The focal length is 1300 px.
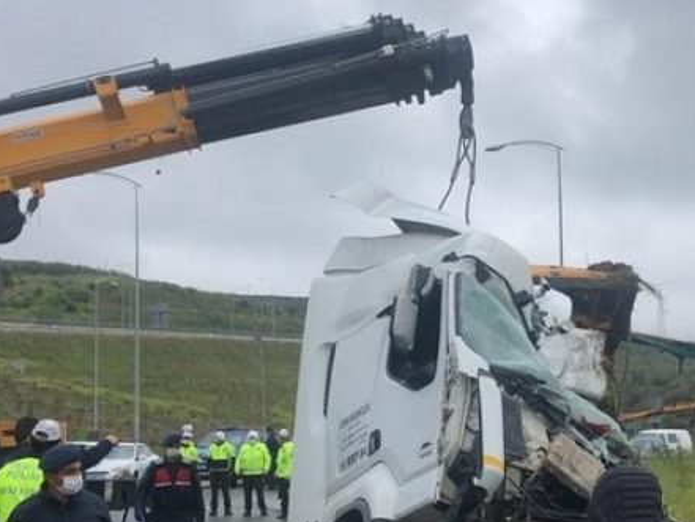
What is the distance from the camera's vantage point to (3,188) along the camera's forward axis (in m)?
11.2

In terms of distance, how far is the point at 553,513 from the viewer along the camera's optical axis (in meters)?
7.20

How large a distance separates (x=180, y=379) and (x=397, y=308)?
61.1 metres

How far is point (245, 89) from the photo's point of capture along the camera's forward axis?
11.1 metres

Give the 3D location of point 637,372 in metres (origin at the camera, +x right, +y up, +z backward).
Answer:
(10.77, -4.16, -47.54)

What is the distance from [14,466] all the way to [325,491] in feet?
6.81

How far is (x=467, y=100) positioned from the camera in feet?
35.7

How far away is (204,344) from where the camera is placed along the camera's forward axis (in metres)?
76.0

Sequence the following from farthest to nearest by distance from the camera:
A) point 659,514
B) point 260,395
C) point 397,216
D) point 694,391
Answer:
point 260,395
point 694,391
point 397,216
point 659,514

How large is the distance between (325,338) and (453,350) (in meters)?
2.22

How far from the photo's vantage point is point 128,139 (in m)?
11.2

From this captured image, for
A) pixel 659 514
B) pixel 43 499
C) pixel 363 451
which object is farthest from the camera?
pixel 363 451

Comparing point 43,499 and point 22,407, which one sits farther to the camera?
point 22,407

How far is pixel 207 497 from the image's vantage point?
977 inches

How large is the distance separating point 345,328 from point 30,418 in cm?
231

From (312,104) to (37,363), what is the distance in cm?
5468

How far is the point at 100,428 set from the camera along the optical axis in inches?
1961

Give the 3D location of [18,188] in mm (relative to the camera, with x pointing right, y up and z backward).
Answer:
(-2764, 608, -11338)

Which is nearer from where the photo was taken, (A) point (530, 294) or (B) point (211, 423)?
(A) point (530, 294)

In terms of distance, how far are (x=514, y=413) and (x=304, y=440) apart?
250cm

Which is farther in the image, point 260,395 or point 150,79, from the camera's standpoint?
point 260,395

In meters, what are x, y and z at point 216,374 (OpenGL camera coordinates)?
(-6.94, -6.08, -70.41)

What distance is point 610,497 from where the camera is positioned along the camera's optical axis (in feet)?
13.1
